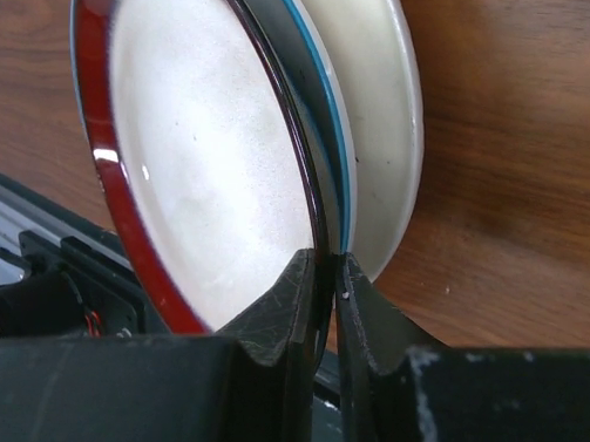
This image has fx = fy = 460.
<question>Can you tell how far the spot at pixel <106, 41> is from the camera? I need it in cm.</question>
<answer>Approx. 22.6 cm.</answer>
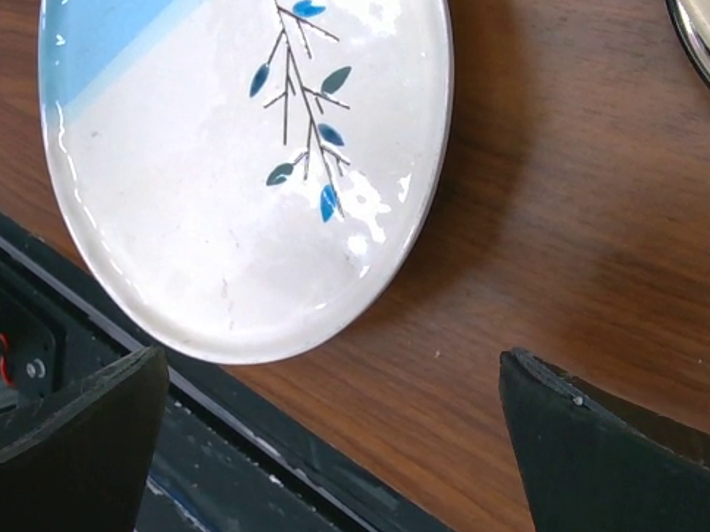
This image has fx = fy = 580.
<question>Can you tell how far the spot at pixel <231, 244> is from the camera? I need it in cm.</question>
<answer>Approx. 23.3 cm.</answer>
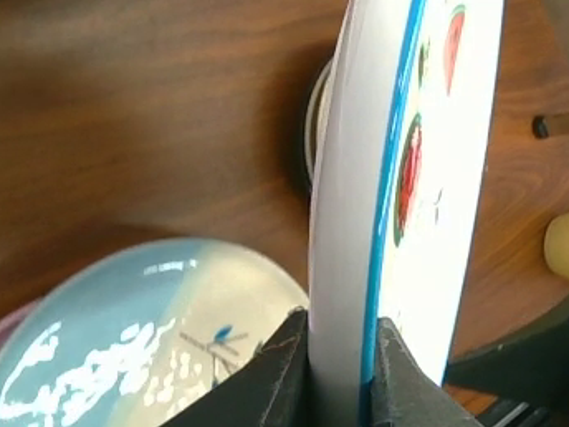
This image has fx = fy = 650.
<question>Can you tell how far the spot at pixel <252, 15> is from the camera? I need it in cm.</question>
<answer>Approx. 40.6 cm.</answer>
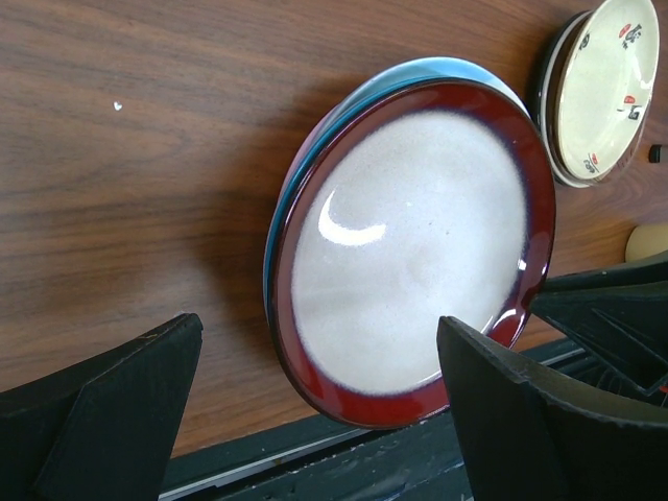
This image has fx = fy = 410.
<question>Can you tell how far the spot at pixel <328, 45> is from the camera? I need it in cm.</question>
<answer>Approx. 23.8 cm.</answer>
